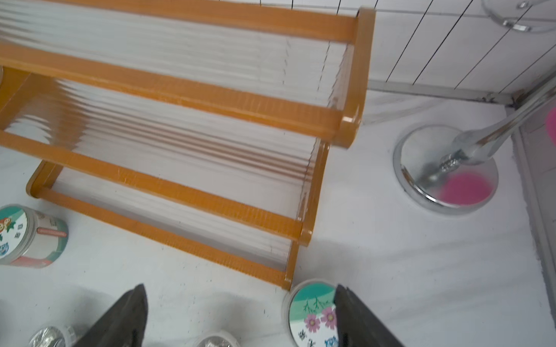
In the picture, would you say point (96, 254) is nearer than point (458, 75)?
Yes

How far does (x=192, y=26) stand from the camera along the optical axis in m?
0.218

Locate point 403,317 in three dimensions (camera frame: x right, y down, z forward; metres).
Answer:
(0.171, 0.187, 0.407)

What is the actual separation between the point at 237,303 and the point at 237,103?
32.1 centimetres

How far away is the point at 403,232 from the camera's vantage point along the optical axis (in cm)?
45.1

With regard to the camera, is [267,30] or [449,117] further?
[449,117]

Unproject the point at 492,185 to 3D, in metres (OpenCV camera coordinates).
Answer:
(0.330, 0.015, 0.464)

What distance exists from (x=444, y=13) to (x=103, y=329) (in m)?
0.563

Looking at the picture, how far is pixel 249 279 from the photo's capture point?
1.350ft

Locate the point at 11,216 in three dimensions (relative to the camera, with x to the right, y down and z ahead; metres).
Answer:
(-0.411, 0.063, 0.341)

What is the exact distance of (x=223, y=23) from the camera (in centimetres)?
21.1

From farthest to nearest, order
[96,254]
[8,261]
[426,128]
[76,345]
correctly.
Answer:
[426,128]
[96,254]
[8,261]
[76,345]

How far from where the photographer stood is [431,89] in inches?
22.60

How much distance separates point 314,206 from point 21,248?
1.401 ft

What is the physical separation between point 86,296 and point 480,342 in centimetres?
57.6

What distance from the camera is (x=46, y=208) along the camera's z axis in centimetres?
43.2

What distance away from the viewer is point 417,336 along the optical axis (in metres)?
0.400

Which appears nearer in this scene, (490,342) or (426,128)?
(490,342)

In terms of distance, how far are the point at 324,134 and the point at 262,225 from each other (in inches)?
5.65

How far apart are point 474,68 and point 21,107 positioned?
786 millimetres

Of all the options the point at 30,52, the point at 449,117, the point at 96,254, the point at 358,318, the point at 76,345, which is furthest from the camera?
the point at 449,117

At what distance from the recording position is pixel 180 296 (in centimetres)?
39.6

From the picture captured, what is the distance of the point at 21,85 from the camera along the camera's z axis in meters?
0.347
